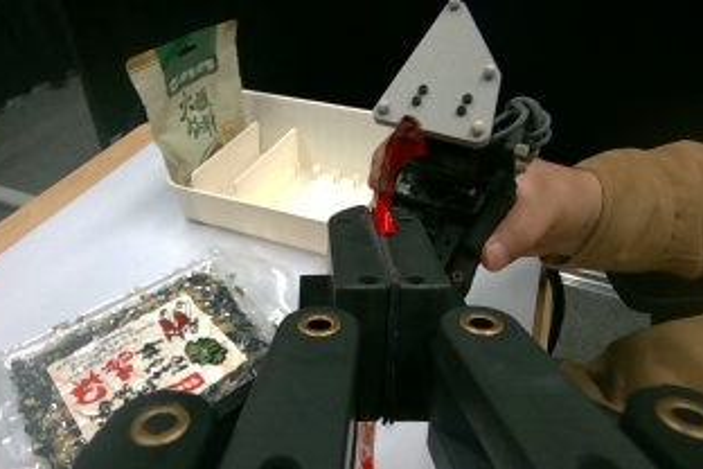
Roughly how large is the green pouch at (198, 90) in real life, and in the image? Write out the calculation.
Physical span ≈ 11.5 cm
Edge pixels: (178, 40), (221, 146)
Apparent span = √((221 − 178)² + (146 − 40)²) = 114 px
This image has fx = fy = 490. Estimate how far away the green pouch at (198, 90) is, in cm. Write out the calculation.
Depth = focal length × physical span / apparent span = 490 × 11.5 / 114 = 49.4 cm
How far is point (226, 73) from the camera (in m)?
0.51
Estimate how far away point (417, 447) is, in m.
0.34
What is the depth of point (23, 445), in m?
0.32
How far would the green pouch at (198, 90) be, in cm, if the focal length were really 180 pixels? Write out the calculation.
Depth = focal length × physical span / apparent span = 180 × 11.5 / 114 = 18.2 cm
